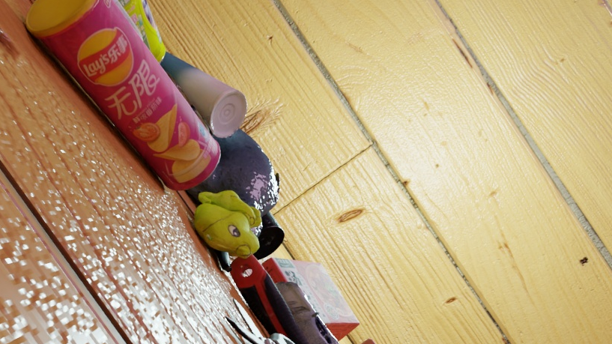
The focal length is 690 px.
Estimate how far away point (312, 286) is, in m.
0.844
